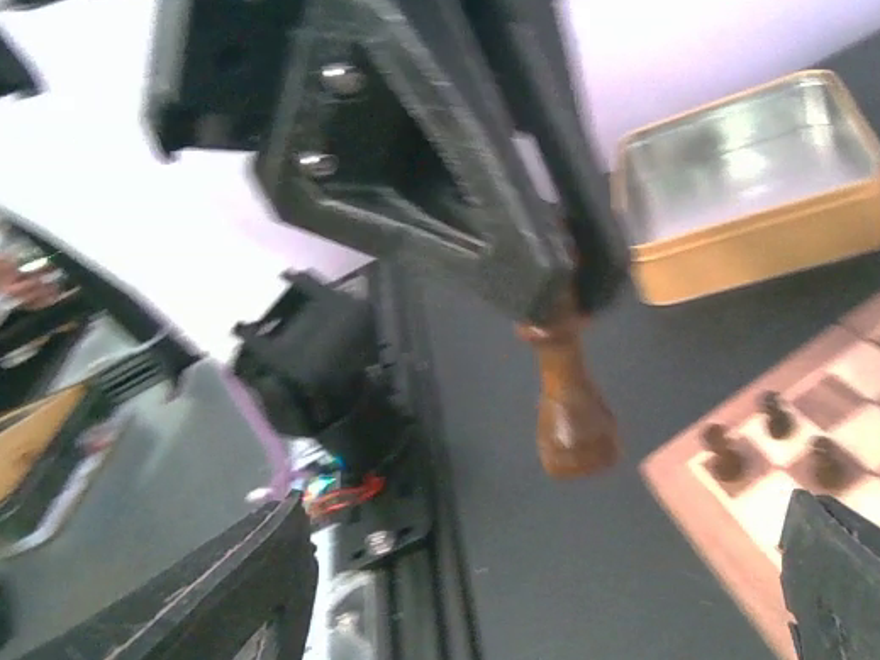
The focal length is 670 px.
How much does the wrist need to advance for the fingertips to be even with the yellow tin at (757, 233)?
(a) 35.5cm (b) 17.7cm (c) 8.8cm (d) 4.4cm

a

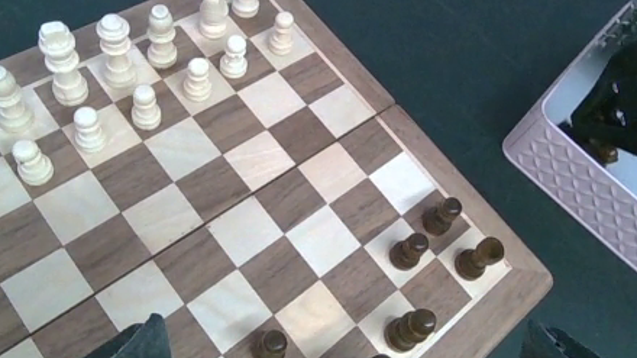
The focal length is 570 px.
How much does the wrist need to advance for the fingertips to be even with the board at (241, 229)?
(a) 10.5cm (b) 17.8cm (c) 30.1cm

b

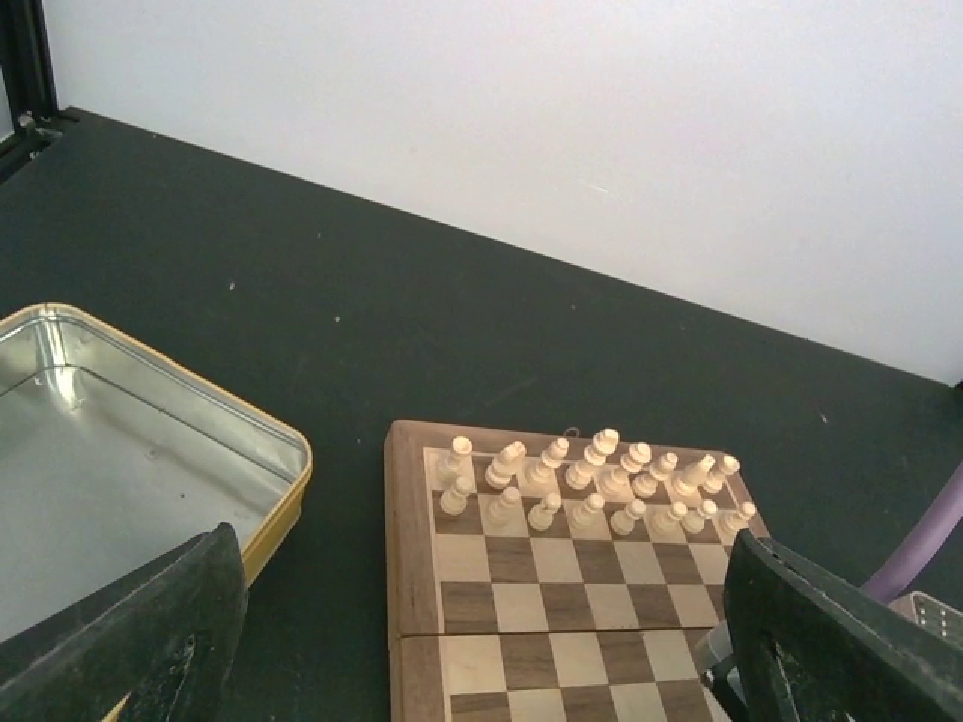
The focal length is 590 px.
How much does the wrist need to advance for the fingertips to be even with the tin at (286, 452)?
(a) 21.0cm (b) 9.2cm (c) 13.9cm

a

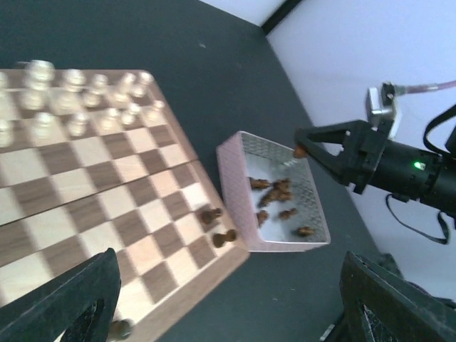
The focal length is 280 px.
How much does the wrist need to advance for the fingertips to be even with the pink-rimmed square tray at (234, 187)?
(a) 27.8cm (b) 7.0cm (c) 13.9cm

a

